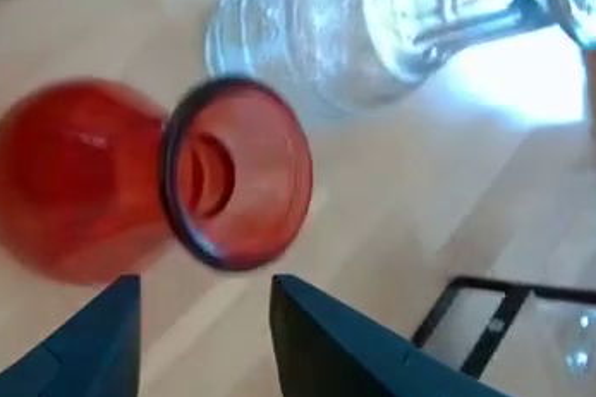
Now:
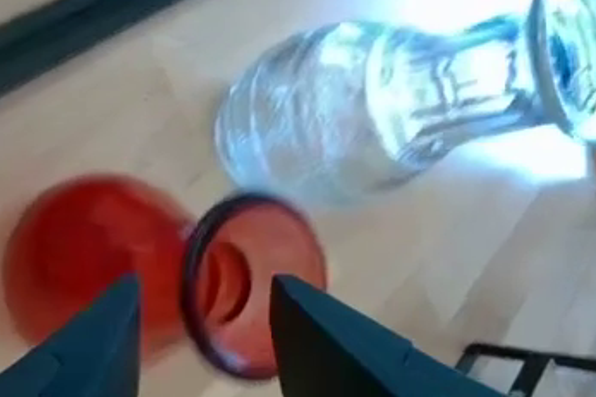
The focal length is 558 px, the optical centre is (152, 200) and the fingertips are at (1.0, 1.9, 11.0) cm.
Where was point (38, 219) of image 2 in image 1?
[17, 126]
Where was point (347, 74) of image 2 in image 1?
out of view
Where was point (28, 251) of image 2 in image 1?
[7, 160]
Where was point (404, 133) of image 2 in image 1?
[400, 41]
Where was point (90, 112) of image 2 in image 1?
[72, 19]
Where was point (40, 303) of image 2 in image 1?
[21, 214]
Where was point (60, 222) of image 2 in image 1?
[39, 129]
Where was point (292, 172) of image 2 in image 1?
[283, 86]
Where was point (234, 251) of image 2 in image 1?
[216, 144]
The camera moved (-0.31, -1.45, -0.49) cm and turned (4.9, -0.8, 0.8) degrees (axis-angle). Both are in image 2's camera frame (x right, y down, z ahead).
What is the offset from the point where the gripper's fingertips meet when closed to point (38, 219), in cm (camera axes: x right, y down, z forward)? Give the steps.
In image 1: (17, 126)
Lens distortion: small
Corrected for the turn = (17, 126) rotated by (-4.9, 0.8, -0.8) degrees = (26, 176)
Disparity in y = 176 - 219 = -43 px
Pixels from centre = 176 - 200 = -24 px
Depth = (focal length * move down - pixels from centre * move ahead) / disparity = (558 * (-1.45) - (-24) * (-0.49)) / (-43) = (-809.1 - 11.76) / (-43) = -820.86 / (-43) = 19.1 cm
Right of the camera = (x - centre x) * depth / focal length = (38 - 152) * 19.1 / 558 = -3.9 cm
Down from the camera = (y - centre y) * depth / focal length = (219 - 200) * 19.1 / 558 = 0.7 cm
Offset = (right, down, depth) - fingertips = (-3.9, 0.7, 19.1) - (1.0, 1.9, 11.0) = (-4.9, -1.2, 8.1) cm
Between the fingers? no
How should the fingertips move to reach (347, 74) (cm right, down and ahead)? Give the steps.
In image 1: out of view, so can't triangulate
Depth: about 19.2 cm
Right of the camera = (x - centre x) * depth / focal length = (347 - 152) * 19.2 / 558 = 6.7 cm
Down from the camera = (y - centre y) * depth / focal length = (74 - 200) * 19.2 / 558 = -4.3 cm
Offset = (right, down, depth) - fingertips = (6.7, -4.3, 19.2) - (1.0, 1.9, 11.0) = (5.7, -6.2, 8.2) cm
Between the fingers? no
